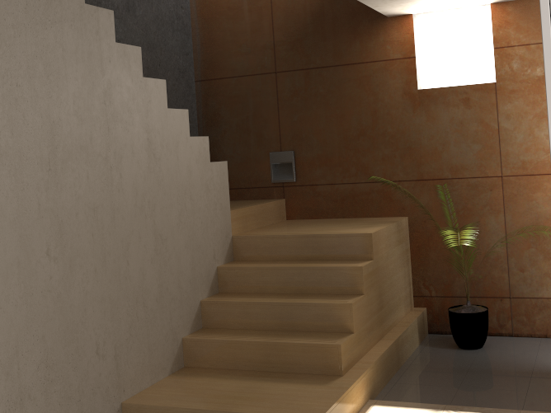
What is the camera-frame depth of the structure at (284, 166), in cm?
623.4
